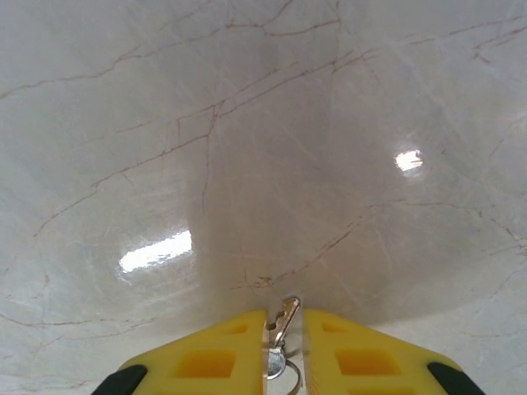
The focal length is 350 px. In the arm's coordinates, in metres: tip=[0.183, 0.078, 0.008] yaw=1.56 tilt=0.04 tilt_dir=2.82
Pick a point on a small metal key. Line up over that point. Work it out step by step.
Small metal key: pixel (284, 320)
Going straight down, the gripper lands at: (284, 324)
Error right in the image ≈ 0.000 m
Error up in the image ≈ 0.001 m
Image right, in the arm's axes = (cos(yaw), sin(yaw)) = (cos(1.56), sin(1.56)) = (0.011, 1.000)
Image up, in the arm's axes = (-sin(yaw), cos(yaw)) = (-1.000, 0.011)
Move = error right * image right + error up * image up = 0.000 * (0.011, 1.000) + 0.001 * (-1.000, 0.011) = (-0.001, 0.000) m
New position = tip + move = (0.183, 0.078) + (-0.001, 0.000) = (0.182, 0.078) m
Distance to move = sqrt((-0.001)^2 + 0.000^2) = 0.001 m
Lined up already (within 0.02 m)? 0.001 < 0.02, so yes
